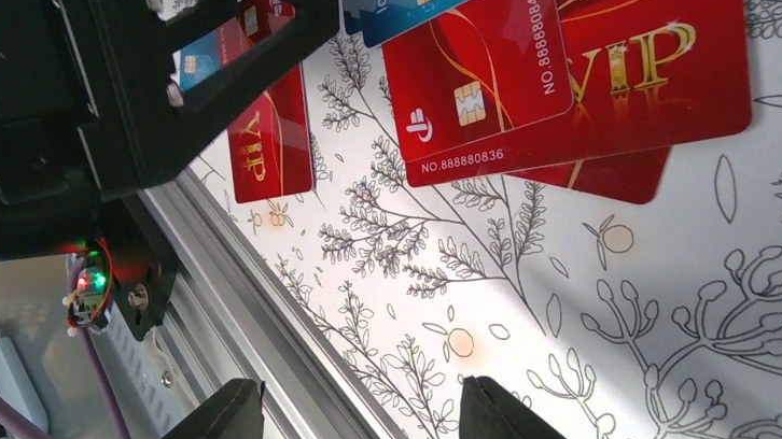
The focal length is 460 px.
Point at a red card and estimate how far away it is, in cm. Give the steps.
Position in the image: (477, 67)
Endpoints: (391, 94), (560, 38)
Span in pixels = √((560 - 391)² + (94 - 38)²) = 178 px
Real span ≈ 5.2 cm
Distance = focal length · real span / span in pixels = 460 · 5.2 / 178 = 13.4 cm
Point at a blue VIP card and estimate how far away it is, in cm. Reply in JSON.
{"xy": [401, 0], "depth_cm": 14.1}
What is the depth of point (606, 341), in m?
0.114
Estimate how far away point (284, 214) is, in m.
0.193
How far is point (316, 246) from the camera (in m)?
0.183
